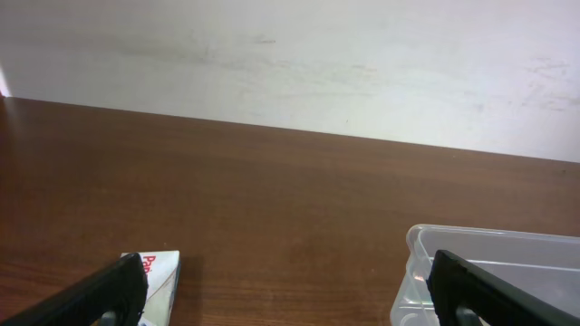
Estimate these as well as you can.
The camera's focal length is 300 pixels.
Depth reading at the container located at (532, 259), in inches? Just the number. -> 10.1
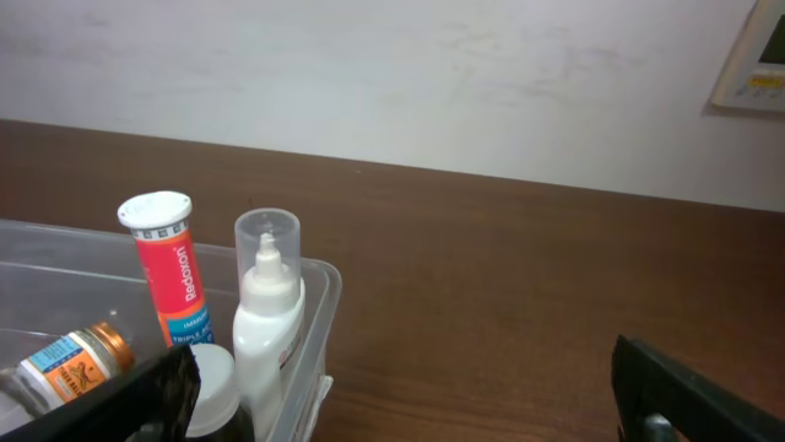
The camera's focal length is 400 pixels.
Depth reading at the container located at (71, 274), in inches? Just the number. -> 10.6
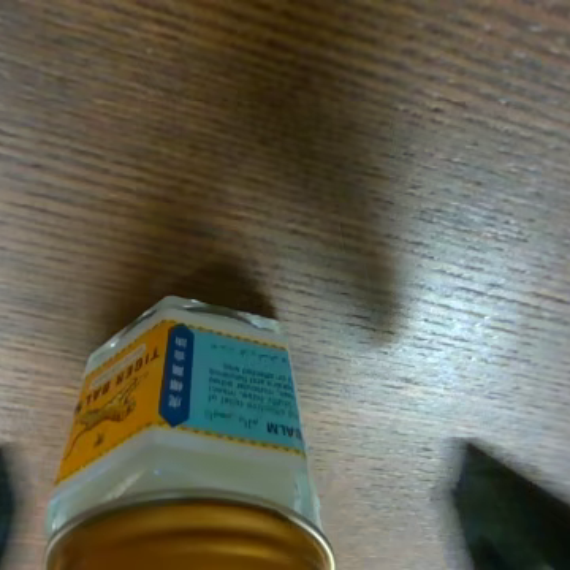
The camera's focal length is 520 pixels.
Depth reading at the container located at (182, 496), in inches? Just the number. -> 2.4
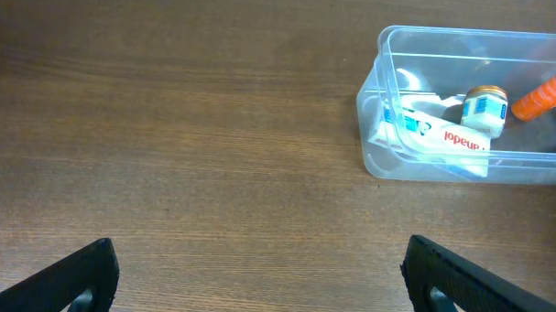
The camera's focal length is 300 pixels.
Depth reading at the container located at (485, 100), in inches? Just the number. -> 12.9
